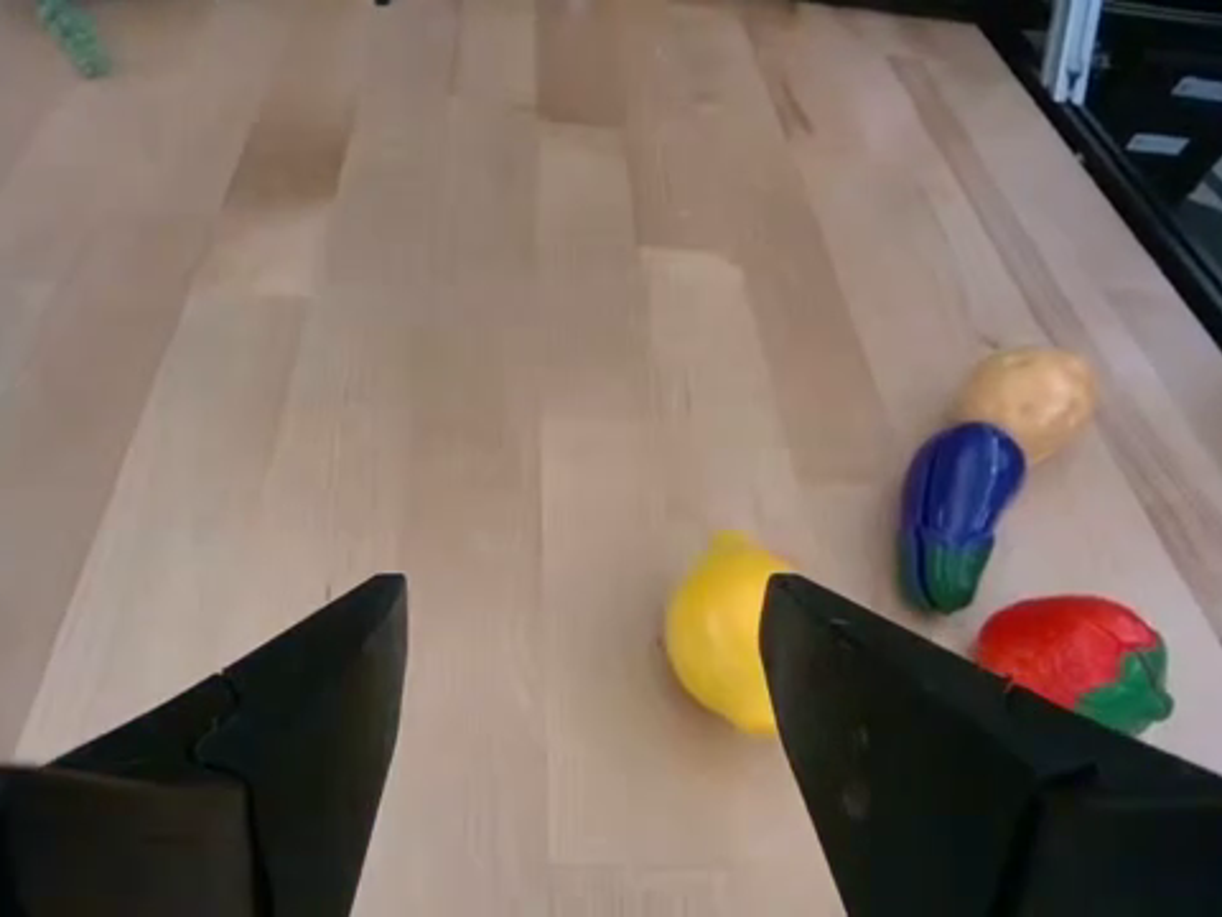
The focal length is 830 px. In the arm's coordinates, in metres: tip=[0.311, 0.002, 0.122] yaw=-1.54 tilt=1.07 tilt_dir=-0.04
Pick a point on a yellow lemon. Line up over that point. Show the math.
Yellow lemon: pixel (716, 610)
Spot straight below the gripper: (492, 877)
Gap right in the picture ≈ 0.058 m
Gap up in the picture ≈ 0.061 m
Picture right, in the arm's axes = (cos(yaw), sin(yaw)) = (cos(-1.54), sin(-1.54)) = (0.031, -1.000)
Picture up, in the arm's axes = (-sin(yaw), cos(yaw)) = (1.000, 0.031)
Move = gap right × picture right + gap up × picture up = 0.058 × (0.031, -1.000) + 0.061 × (1.000, 0.031) = (0.063, -0.056) m
Goal = tip + move = (0.311, 0.002) + (0.063, -0.056) = (0.374, -0.054) m
Distance to move = √(0.063² + (-0.056)²) = 0.084 m
Lined up before moving (within 0.02 m)? 0.084 ≥ 0.02, so no
